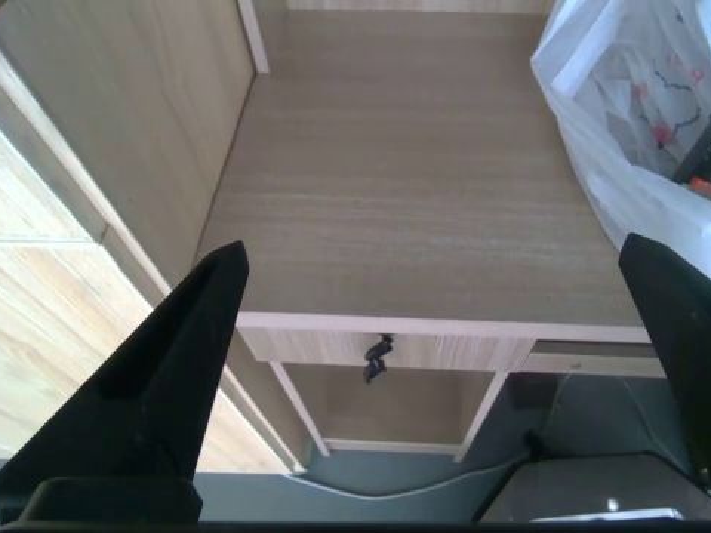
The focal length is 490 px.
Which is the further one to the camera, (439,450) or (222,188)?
(439,450)

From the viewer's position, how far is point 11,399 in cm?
58.7

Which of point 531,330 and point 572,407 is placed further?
point 572,407

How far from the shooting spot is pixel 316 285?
16.29 inches

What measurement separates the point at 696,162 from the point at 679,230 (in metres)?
0.107

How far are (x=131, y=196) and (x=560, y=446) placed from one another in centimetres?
95.3

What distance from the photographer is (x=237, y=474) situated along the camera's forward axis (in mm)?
984

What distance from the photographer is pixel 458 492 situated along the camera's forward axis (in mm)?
939

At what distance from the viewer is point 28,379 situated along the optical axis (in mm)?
528

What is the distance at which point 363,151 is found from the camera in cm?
50.2

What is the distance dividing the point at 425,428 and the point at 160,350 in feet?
2.878

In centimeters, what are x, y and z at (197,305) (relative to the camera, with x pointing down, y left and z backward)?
(0.8, 3.2, -10.2)

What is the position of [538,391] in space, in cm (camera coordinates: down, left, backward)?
(27.4, -40.1, -103.1)

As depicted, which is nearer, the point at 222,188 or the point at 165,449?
the point at 165,449

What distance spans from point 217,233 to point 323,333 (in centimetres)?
13.3

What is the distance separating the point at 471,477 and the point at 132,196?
0.866m

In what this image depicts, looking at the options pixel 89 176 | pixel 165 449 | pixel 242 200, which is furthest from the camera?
pixel 242 200

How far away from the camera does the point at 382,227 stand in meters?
0.445

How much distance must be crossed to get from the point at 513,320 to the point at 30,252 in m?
0.344

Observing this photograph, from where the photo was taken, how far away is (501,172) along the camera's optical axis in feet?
1.566

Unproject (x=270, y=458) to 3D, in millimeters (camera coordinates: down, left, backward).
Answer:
(317, 138, -805)

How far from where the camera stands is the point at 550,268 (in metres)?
0.410

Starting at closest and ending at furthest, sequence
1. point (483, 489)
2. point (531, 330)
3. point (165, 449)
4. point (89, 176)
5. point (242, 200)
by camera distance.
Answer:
point (165, 449)
point (89, 176)
point (531, 330)
point (242, 200)
point (483, 489)
